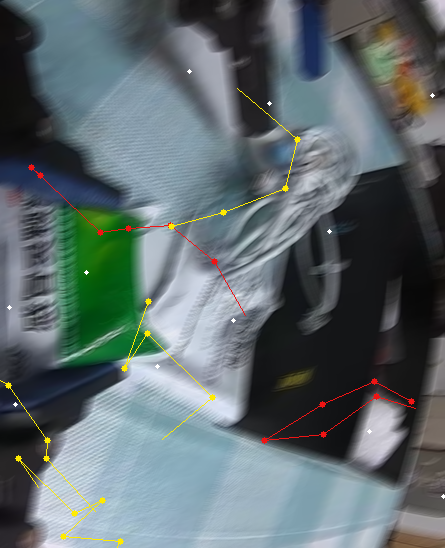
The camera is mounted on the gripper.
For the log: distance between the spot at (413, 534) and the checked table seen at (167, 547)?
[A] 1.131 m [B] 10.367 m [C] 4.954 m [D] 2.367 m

[D]

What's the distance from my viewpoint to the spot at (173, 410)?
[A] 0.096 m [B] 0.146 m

[B]

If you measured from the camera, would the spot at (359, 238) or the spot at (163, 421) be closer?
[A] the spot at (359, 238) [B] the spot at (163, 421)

[B]

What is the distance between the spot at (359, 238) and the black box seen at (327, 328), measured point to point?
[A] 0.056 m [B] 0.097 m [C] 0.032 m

[A]

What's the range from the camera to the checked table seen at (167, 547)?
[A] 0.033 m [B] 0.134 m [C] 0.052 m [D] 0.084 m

[B]

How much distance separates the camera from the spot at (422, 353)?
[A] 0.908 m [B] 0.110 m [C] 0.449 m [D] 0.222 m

[D]

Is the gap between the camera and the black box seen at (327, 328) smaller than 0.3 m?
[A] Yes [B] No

[A]

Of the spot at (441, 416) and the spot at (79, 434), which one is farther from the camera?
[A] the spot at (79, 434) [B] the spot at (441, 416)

[B]

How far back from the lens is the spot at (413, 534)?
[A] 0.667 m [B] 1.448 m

[B]

